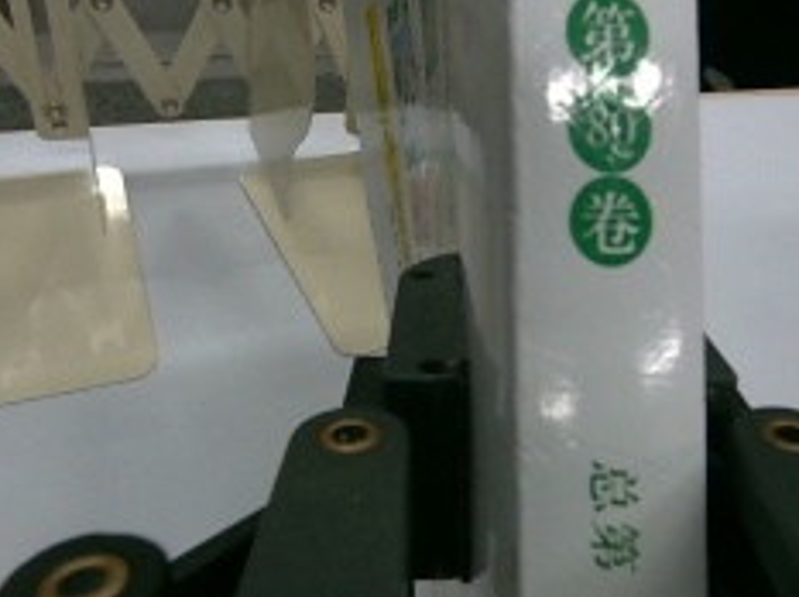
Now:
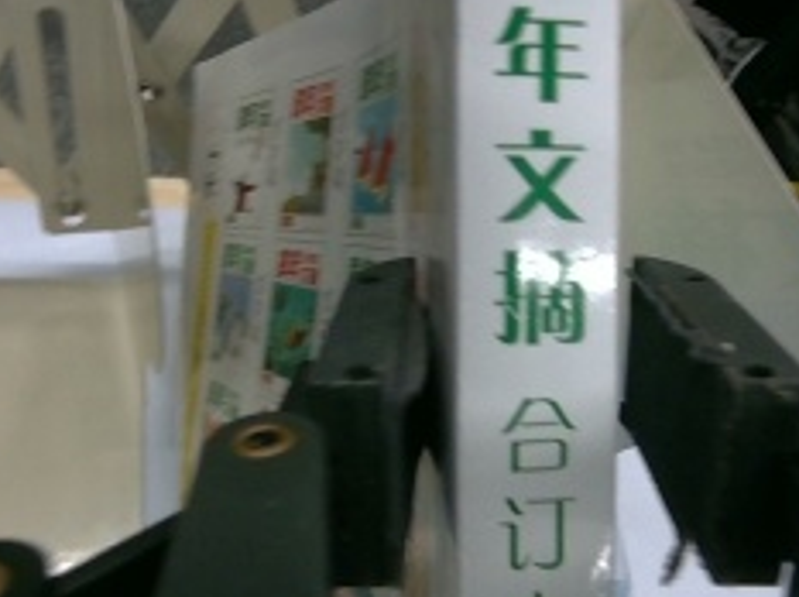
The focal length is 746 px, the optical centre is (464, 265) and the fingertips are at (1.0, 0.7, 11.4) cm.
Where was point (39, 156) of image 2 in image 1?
[29, 62]
